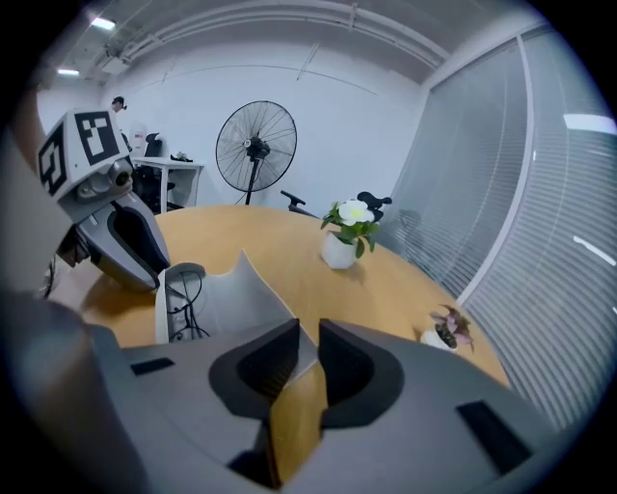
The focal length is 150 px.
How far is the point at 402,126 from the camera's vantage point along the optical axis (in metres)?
1.099

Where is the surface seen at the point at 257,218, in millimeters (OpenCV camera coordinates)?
(-166, -87, 437)

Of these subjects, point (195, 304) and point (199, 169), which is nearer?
point (195, 304)

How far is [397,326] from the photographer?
21.6 centimetres

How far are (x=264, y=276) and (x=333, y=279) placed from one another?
13.5 cm

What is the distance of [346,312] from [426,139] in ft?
4.963

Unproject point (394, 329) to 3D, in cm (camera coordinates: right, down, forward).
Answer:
(14.3, 14.2, 20.7)

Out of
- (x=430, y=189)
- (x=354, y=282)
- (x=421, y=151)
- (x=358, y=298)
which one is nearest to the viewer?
(x=358, y=298)

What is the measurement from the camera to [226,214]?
383mm

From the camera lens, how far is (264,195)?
5.142 feet

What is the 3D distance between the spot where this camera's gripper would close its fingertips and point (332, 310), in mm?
118

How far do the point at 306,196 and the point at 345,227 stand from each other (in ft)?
4.419

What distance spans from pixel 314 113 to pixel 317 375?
1.879m

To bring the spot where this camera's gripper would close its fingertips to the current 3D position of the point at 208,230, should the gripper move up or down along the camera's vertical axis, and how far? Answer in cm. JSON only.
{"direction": "up", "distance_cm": 8.8}

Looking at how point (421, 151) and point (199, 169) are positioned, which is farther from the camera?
point (199, 169)

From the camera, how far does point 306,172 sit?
1.429 m

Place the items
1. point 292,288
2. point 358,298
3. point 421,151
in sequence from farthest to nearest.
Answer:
point 421,151 → point 358,298 → point 292,288

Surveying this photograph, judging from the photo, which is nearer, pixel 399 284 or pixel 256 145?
pixel 399 284

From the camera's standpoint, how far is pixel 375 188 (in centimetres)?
135.3

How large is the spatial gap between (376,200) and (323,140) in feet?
2.784

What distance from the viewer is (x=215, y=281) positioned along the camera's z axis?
164mm

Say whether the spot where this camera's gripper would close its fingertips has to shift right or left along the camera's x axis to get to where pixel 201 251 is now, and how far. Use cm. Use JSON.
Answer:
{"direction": "left", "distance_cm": 17.9}

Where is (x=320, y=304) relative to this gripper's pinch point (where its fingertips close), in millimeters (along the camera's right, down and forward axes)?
(22, 35, 105)

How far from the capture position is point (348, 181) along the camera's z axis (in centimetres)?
139.5

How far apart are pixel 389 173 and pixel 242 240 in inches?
60.87

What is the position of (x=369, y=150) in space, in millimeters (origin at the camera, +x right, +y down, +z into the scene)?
(597, -973, 1252)

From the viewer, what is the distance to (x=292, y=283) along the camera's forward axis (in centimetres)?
23.2
